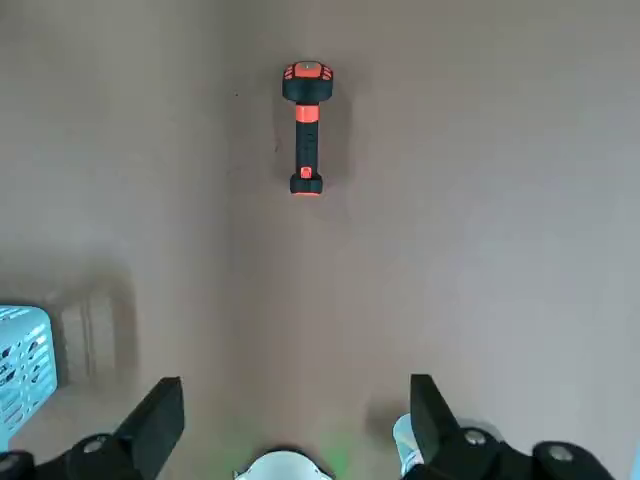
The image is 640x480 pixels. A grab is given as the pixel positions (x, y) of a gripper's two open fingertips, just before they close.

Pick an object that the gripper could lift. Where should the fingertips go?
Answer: [[290, 128], [325, 130]]

